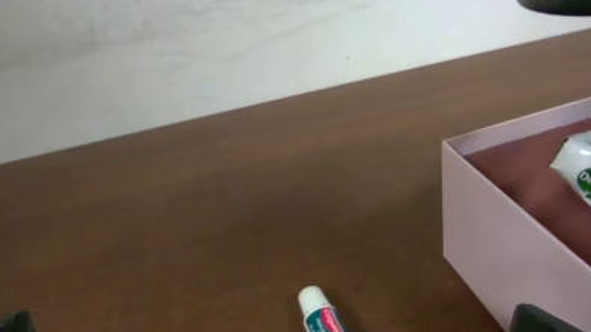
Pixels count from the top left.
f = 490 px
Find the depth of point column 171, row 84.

581 millimeters

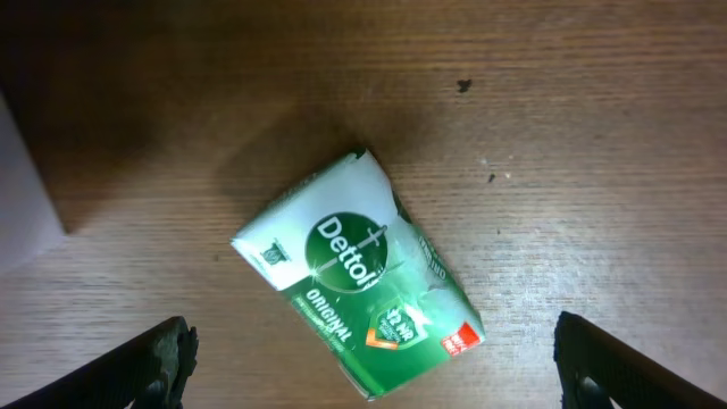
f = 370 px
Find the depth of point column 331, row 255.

121 millimeters

